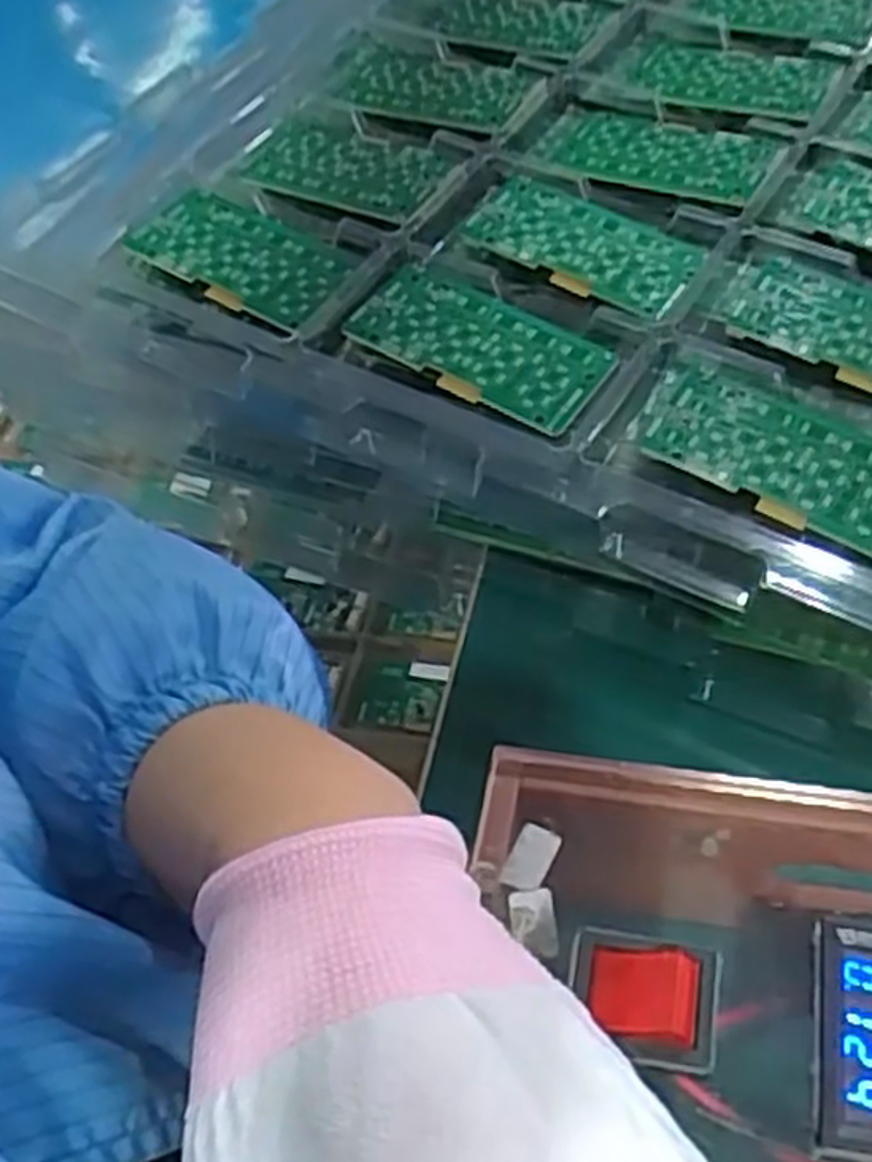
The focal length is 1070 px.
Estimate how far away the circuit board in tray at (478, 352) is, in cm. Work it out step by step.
Edge pixels: (369, 297), (590, 399)
Actual size ≈ 9.0 cm
Size in pixels = sqrt((590 - 369)^2 + (399 - 297)^2) = 243 px
Distance = focal length * actual size / size in pixels = 1070 * 9.0 / 243 = 39.6 cm
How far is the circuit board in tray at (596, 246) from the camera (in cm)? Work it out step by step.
Edge pixels: (479, 206), (685, 288)
Actual size ≈ 8.9 cm
Size in pixels = sqrt((685 - 479)^2 + (288 - 206)^2) = 222 px
Distance = focal length * actual size / size in pixels = 1070 * 8.9 / 222 = 42.9 cm
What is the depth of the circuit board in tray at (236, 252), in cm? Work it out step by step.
Edge pixels: (152, 218), (324, 300)
Actual size ≈ 7.7 cm
Size in pixels = sqrt((324 - 152)^2 + (300 - 218)^2) = 191 px
Distance = focal length * actual size / size in pixels = 1070 * 7.7 / 191 = 43.1 cm
